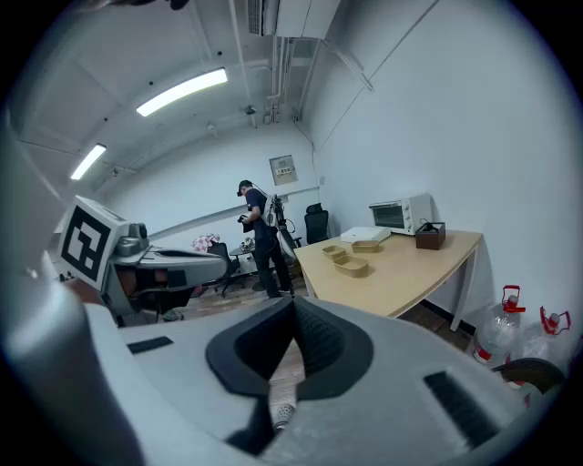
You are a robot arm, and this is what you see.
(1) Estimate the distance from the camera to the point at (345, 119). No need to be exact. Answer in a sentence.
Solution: The distance between the lens and the point at (345, 119) is 5 ft.
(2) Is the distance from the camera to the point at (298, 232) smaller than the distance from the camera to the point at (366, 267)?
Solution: No
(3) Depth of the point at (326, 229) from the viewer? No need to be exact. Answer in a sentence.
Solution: The distance between the lens and the point at (326, 229) is 8 ft.
